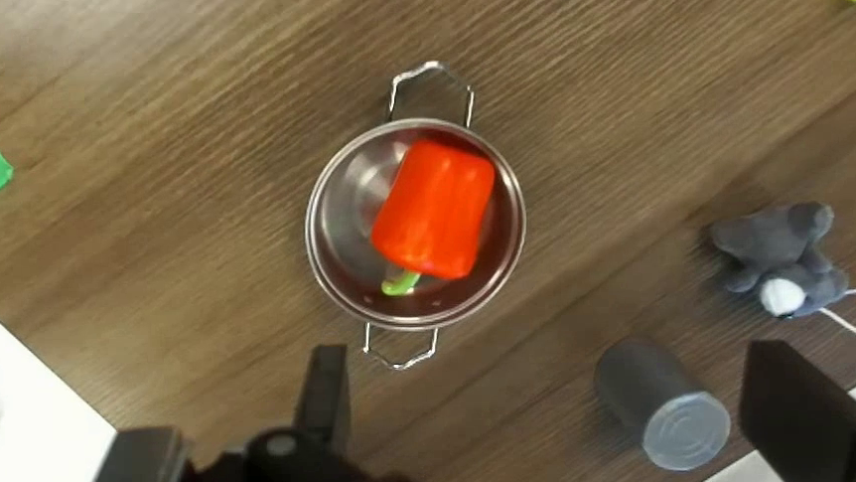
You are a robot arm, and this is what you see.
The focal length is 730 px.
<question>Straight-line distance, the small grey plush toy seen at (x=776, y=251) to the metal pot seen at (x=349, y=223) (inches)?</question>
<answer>8.3 inches.</answer>
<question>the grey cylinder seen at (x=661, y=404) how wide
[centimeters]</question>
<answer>4.1 centimeters.</answer>
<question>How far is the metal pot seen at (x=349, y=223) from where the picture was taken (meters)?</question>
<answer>0.344 meters.</answer>
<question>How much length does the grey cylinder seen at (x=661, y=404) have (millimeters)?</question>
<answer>76 millimeters.</answer>
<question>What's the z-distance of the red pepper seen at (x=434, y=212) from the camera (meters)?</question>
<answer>0.317 meters.</answer>
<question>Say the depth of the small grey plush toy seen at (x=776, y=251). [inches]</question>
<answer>14.2 inches.</answer>
